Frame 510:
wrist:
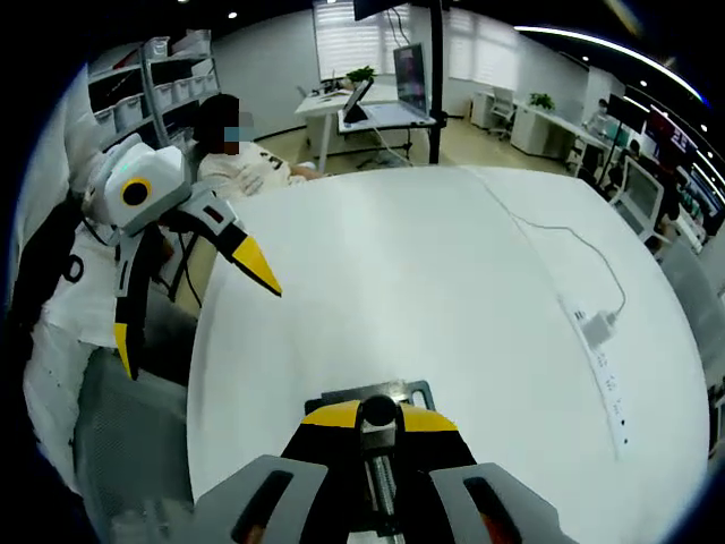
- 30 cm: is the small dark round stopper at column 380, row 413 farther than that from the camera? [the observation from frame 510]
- no
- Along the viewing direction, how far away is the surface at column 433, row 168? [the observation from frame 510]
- The camera is 55.4 cm from the surface at column 433, row 168.
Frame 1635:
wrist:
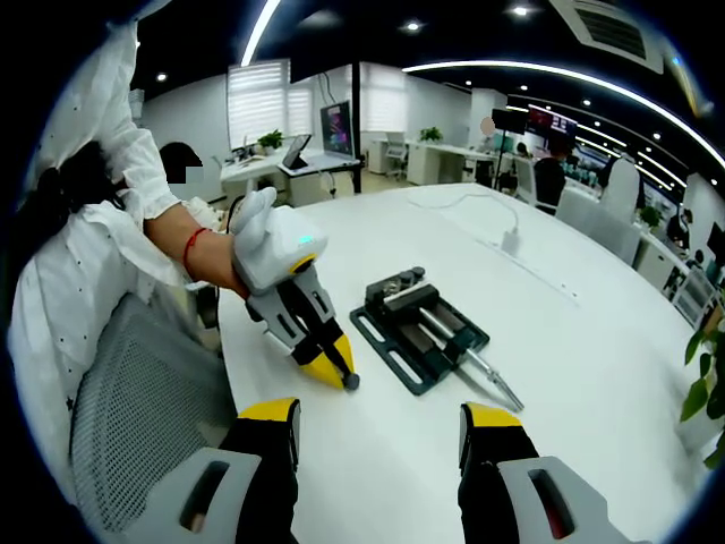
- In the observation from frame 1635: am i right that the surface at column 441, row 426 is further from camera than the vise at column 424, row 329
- no
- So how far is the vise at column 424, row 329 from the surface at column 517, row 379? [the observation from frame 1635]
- Somewhere around 14.2 cm.
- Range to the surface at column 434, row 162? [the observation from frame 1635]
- About 345.1 cm.
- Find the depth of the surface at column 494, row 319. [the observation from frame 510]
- Roughly 29.1 cm.
